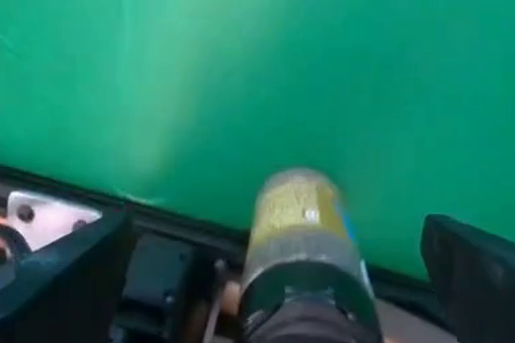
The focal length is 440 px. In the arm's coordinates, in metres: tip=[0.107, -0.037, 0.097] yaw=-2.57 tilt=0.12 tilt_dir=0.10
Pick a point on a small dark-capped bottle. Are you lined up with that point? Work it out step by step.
Small dark-capped bottle: pixel (307, 268)
Going straight down, the gripper lands at: (270, 132)
Offset right in the picture ≈ 0.013 m
Offset up in the picture ≈ -0.021 m
Picture right, in the arm's axes = (cos(yaw), sin(yaw)) = (cos(-2.57), sin(-2.57)) = (-0.841, -0.541)
Picture up, in the arm's axes = (-sin(yaw), cos(yaw)) = (0.541, -0.841)
Move = offset right * picture right + offset up * picture up = 0.013 * (-0.841, -0.541) + (-0.021) * (0.541, -0.841) = (-0.022, 0.011) m
New position = tip + move = (0.107, -0.037) + (-0.022, 0.011) = (0.085, -0.026) m
Distance to move = sqrt((-0.022)^2 + 0.011^2) = 0.025 m
Lined up (within 0.02 m)? 0.025 >= 0.02, so no
